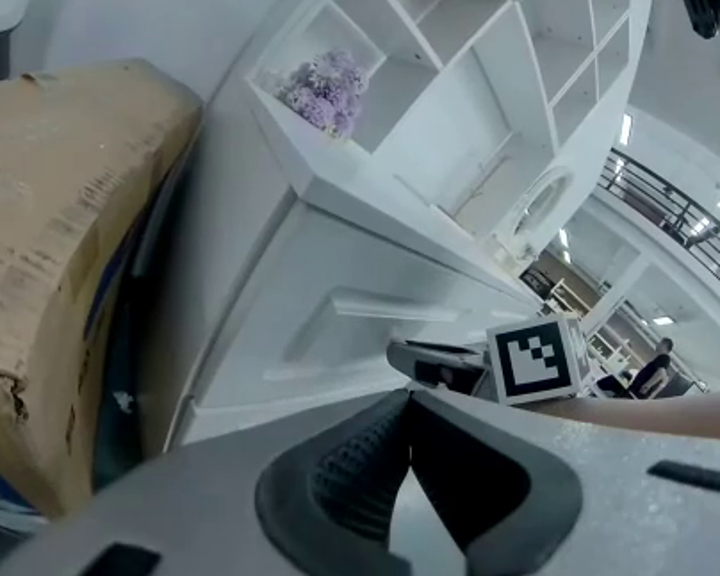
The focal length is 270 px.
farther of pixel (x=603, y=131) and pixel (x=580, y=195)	Pixel (x=580, y=195).
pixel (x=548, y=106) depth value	0.6 m.
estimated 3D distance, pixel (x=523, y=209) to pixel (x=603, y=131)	1.1 m.
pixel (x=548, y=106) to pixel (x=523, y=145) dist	0.3 m.
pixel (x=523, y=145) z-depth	0.9 m.
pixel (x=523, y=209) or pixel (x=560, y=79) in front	Pixel (x=560, y=79).
